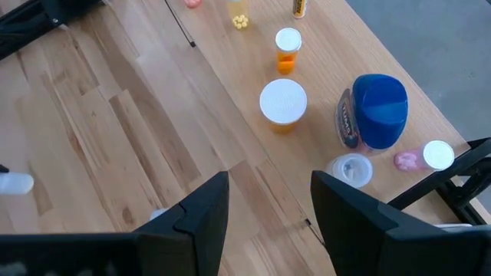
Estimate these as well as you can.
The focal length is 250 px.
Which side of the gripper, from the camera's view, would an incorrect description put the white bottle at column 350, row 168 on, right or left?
left

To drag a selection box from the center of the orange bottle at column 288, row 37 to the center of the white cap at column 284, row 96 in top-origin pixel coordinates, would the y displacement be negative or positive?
positive

